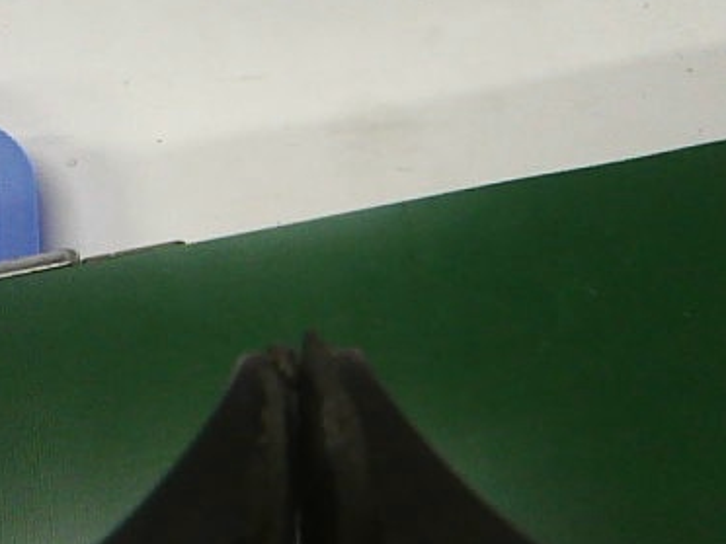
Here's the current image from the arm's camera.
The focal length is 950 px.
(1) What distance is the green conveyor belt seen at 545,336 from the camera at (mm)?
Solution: I'd estimate 291 millimetres.
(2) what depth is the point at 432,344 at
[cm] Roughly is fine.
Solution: I'd say 29 centimetres.
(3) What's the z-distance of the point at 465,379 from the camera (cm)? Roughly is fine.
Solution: 29 centimetres or so.
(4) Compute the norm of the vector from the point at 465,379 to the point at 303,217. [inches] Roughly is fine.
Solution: Somewhere around 4 inches.
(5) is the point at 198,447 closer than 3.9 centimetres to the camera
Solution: no
